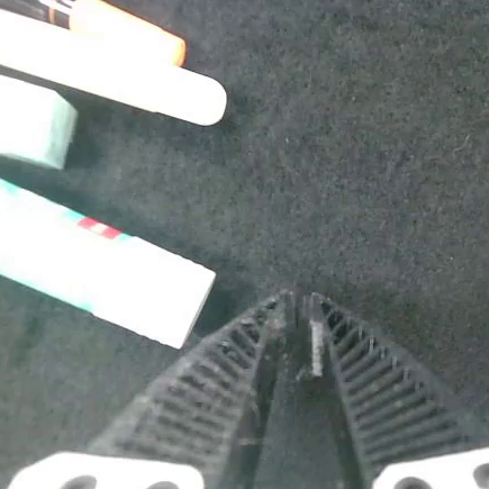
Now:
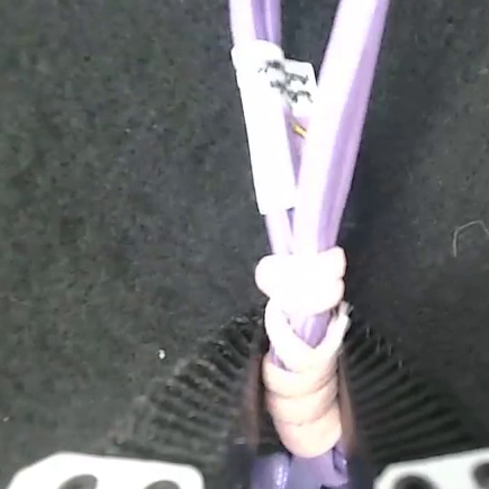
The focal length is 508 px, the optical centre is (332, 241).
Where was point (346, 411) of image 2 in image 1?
moved
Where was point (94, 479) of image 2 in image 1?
on the gripper
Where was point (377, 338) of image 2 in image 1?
on the gripper
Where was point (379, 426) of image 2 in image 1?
on the gripper
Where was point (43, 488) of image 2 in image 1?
on the gripper
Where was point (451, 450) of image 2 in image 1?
on the gripper
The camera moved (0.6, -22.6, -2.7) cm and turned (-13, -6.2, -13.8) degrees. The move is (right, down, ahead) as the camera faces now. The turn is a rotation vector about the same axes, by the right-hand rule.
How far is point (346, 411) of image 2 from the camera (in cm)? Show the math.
Same point in image 1: it moved, so can't triangulate
Estimated depth ≈ 10.2 cm
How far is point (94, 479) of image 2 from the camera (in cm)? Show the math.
Same point in image 1: it moves with the camera, so can't triangulate
Estimated depth ≈ 7.7 cm
